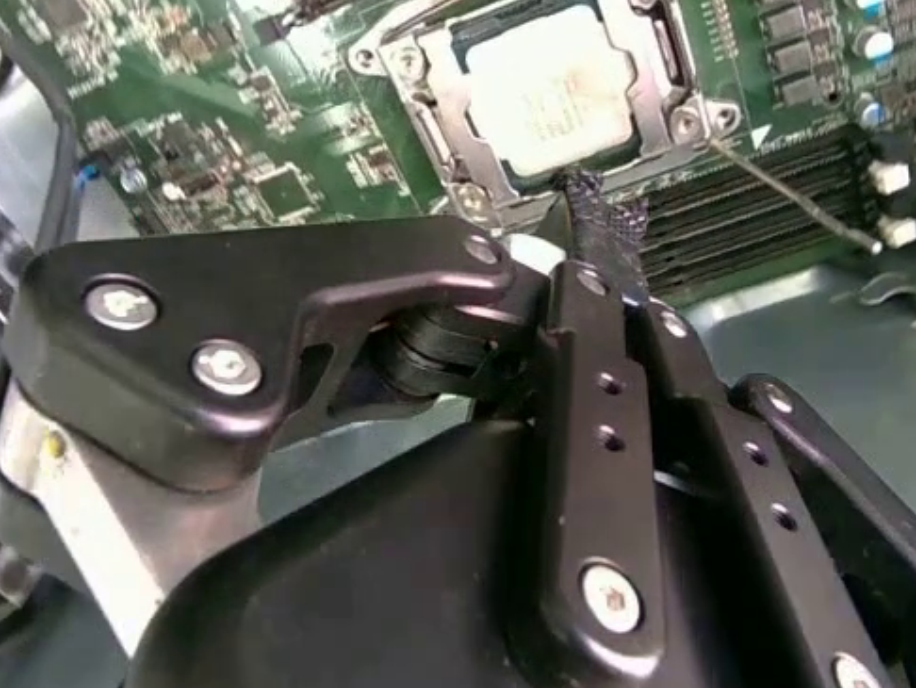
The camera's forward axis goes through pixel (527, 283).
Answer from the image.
Output the position of the socket relative to the camera: x, y, z in meters, axes x right, y down, z forward.
(-0.033, -0.054, 0.220)
With axes x right, y down, z forward, give the vector in meters that goes from the camera to the cpu.
(0.004, -0.055, 0.215)
Give the thin lever's coordinates in the camera frame, in meters, with axes x right, y down, z forward.
(0.086, -0.029, 0.239)
